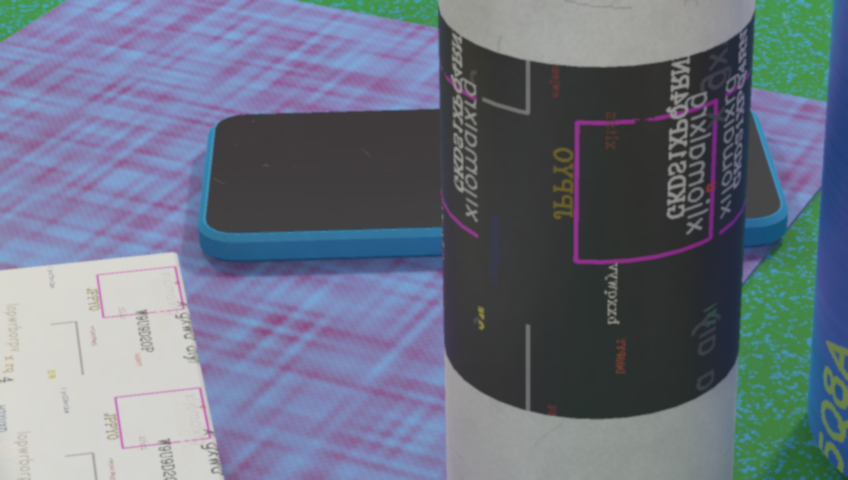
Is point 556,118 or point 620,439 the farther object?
point 620,439

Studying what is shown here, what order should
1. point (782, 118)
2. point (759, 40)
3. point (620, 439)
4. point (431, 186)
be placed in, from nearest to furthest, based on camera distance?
1. point (620, 439)
2. point (431, 186)
3. point (782, 118)
4. point (759, 40)

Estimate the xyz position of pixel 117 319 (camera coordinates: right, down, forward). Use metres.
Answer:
(-0.064, 0.017, 0.526)

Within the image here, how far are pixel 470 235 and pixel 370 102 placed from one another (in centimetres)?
23.0

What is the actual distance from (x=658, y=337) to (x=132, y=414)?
10.4 centimetres

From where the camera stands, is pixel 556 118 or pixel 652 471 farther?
pixel 652 471

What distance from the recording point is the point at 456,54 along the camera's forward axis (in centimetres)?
46.9

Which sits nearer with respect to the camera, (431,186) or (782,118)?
(431,186)

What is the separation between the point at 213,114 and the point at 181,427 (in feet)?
0.744

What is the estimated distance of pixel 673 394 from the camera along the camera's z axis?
490 mm

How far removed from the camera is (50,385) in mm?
503

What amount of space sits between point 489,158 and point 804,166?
0.713 ft

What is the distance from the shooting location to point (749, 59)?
1.553 feet

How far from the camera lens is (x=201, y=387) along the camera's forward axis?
0.502 meters

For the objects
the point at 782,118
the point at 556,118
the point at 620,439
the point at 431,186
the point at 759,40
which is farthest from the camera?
the point at 759,40

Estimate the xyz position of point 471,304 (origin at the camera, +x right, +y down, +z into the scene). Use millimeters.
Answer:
(9, 13, 490)

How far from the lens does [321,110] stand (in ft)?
2.312

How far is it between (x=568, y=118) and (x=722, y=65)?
31mm

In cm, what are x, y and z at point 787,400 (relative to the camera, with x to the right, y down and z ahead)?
(8.2, 3.6, 56.9)

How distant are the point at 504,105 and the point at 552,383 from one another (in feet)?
0.191

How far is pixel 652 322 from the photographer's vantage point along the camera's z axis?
479mm

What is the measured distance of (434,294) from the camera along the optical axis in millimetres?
612

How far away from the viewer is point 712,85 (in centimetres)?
46.2
